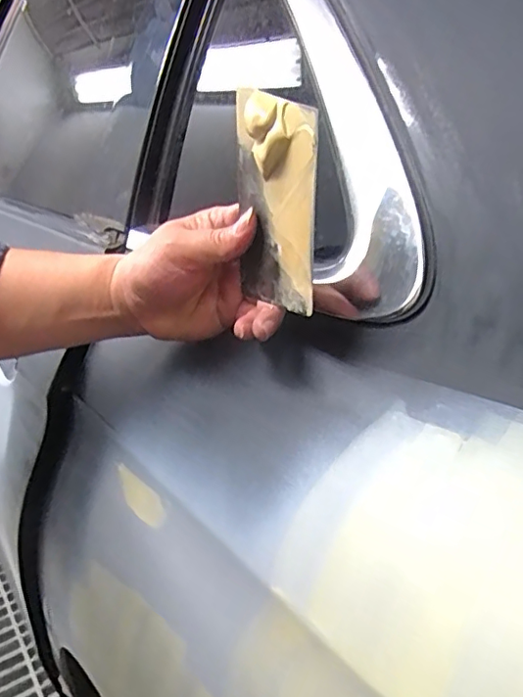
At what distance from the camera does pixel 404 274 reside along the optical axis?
0.30m

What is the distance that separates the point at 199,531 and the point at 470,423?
174 millimetres

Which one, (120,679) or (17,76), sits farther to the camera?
(17,76)

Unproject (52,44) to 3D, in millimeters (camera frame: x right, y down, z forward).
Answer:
(-815, -1185, 2168)

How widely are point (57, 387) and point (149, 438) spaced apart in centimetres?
14.0

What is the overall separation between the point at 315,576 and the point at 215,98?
35.11 inches

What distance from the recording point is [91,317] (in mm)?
372

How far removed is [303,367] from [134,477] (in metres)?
0.16

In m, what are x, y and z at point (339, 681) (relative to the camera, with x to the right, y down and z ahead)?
(0.036, 0.153, 0.255)

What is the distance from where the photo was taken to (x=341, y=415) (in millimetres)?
301

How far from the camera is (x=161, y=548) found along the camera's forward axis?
372mm

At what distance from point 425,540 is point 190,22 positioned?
1.567 feet

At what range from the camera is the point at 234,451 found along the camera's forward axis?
0.34 metres

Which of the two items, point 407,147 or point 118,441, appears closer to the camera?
point 407,147

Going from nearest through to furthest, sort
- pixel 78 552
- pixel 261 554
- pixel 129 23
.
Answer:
1. pixel 261 554
2. pixel 78 552
3. pixel 129 23

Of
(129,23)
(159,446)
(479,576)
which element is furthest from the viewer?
(129,23)

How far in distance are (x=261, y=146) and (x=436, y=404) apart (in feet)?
0.52

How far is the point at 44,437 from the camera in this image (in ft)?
1.62

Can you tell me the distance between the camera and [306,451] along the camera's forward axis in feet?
1.00

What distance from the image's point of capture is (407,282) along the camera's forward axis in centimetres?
29.8

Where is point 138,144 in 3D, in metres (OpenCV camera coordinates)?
(-0.443, -0.735, 2.004)

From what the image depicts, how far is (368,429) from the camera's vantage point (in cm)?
28.7

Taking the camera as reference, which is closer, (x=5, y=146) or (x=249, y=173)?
(x=249, y=173)
